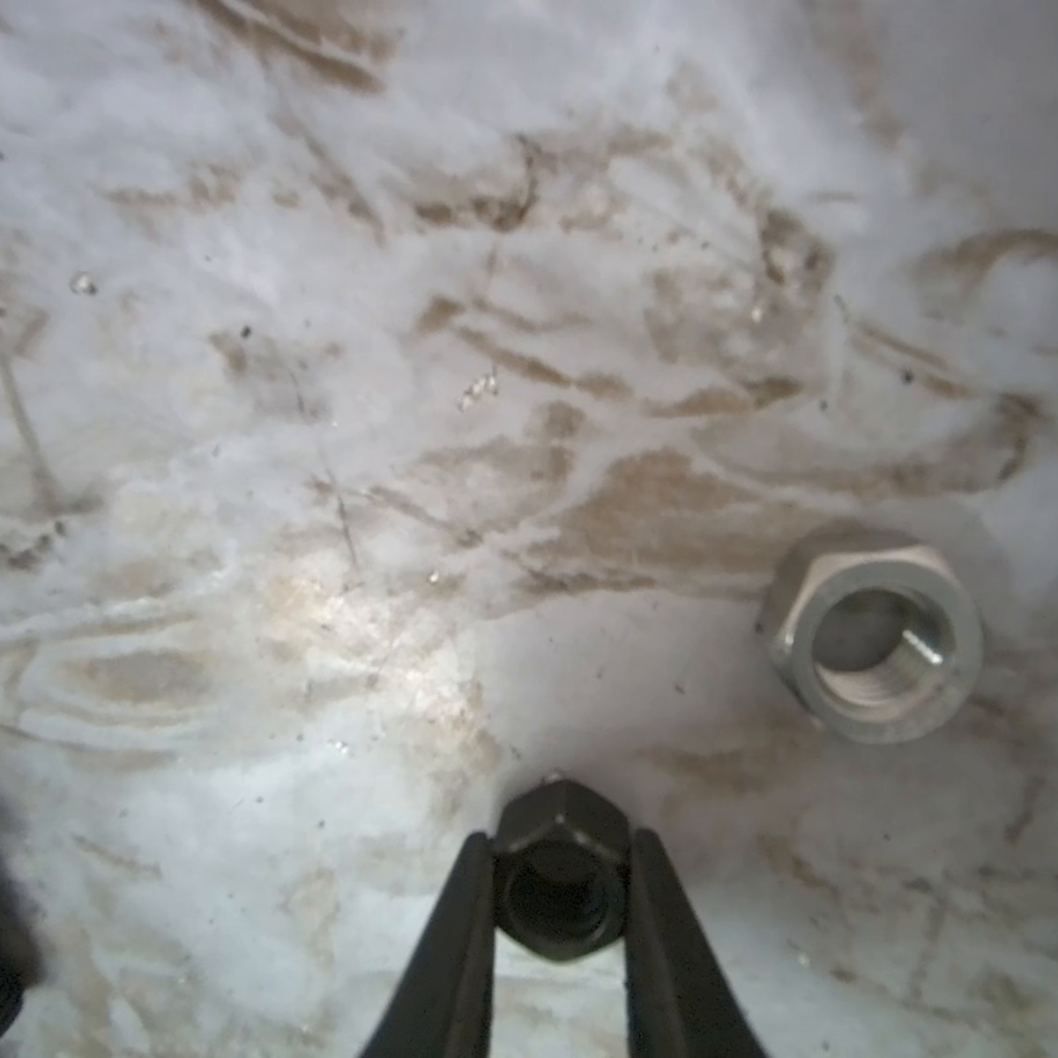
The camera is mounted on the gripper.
(1) 4cm of clearance, enough for the black nut at pixel [565, 835]?
Solution: yes
(2) distance from camera to the black nut at pixel [565, 835] (centimetres)? Leave out the unit.
Solution: 8.7
